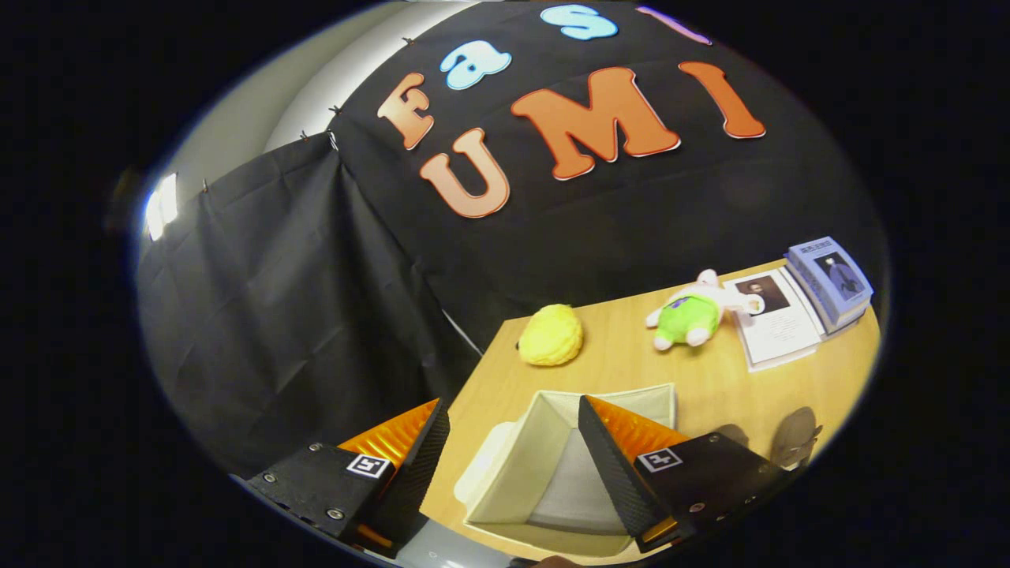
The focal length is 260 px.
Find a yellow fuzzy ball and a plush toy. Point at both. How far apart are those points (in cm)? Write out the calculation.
Yellow fuzzy ball: at (551, 335), depth ≈ 54.6 cm
Plush toy: at (694, 312), depth ≈ 36.1 cm
Offset in the image plane ≈ 23.6 cm
Depth offset = 54.6 − 36.1 = 18.5 cm
Straight-line distance = √(offset in the image plane² + depth offset²) = √(23.6² + 18.5²) = 30.0 cm
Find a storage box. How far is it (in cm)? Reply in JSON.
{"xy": [544, 473], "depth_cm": 29.9}
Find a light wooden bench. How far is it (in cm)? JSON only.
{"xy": [710, 386], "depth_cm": 31.5}
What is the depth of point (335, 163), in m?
0.801
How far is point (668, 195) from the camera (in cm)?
51.4
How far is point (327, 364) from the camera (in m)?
0.688
